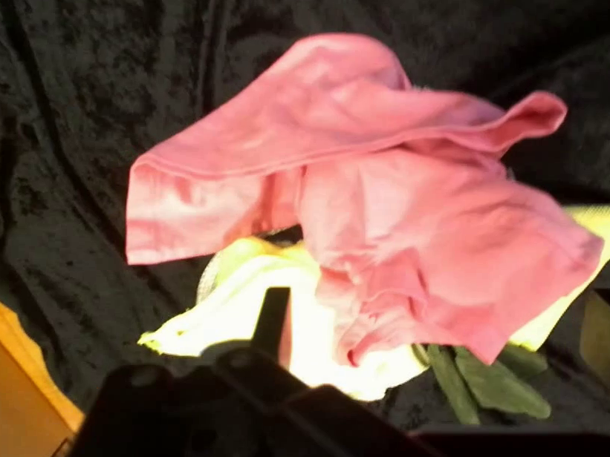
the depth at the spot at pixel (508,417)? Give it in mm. Around 459 millimetres.
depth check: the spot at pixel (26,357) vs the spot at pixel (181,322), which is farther The spot at pixel (26,357).
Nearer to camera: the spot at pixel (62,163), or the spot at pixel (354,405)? The spot at pixel (354,405).
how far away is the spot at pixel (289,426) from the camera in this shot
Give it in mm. Around 90 millimetres.
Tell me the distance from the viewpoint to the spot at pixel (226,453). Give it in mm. Around 116 millimetres.
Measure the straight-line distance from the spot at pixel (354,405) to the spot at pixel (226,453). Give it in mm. Around 38 millimetres.
